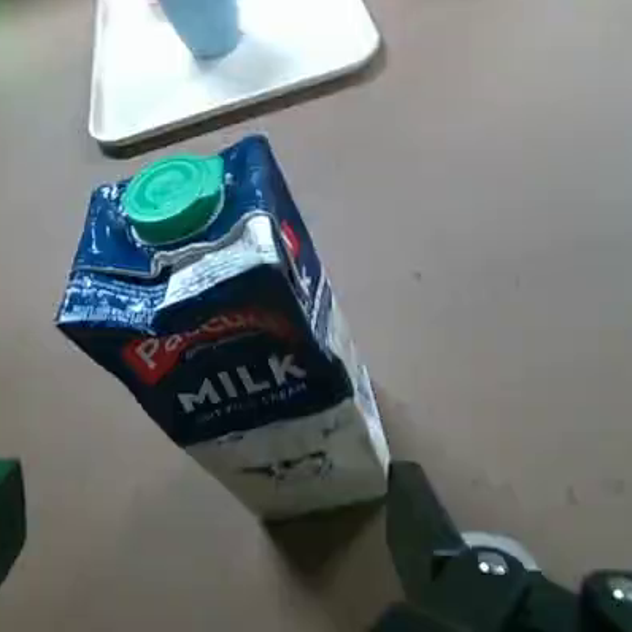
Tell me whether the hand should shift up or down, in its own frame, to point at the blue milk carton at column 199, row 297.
Up.
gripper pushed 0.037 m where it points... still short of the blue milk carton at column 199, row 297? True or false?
False.
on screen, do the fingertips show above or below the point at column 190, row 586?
Above.
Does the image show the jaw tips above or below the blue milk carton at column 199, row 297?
Below.
